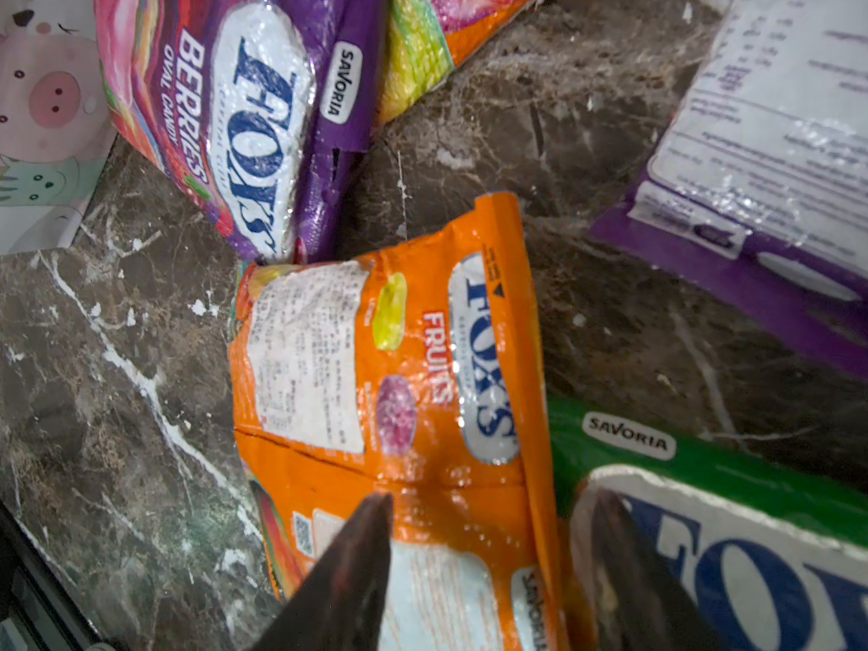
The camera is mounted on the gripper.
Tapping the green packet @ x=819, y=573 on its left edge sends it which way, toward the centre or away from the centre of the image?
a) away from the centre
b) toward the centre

a

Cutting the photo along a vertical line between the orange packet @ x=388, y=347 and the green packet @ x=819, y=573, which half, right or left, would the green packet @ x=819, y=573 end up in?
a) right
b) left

a

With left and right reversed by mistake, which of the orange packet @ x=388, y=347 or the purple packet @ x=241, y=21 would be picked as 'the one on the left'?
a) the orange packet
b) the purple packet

a

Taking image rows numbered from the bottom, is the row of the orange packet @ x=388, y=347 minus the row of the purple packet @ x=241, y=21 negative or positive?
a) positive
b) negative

b

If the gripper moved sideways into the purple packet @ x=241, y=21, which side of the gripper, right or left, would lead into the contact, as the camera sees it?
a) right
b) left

b

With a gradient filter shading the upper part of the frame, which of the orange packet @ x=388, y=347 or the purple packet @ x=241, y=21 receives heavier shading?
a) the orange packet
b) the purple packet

b

